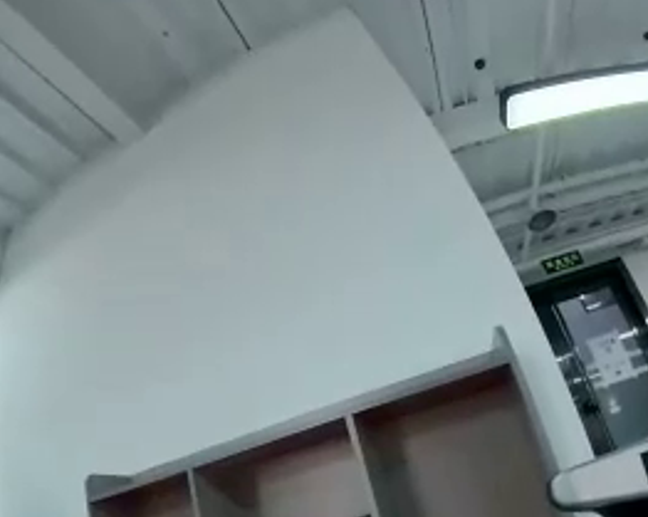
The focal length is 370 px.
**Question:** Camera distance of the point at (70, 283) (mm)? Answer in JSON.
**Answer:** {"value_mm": 1347}

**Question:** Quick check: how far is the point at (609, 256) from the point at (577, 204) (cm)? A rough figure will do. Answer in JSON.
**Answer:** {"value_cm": 96}

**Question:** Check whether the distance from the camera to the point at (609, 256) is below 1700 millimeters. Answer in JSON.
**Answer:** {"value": false}

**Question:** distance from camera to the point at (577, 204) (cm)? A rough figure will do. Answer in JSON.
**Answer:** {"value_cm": 240}

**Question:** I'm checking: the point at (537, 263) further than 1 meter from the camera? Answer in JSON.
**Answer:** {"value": true}

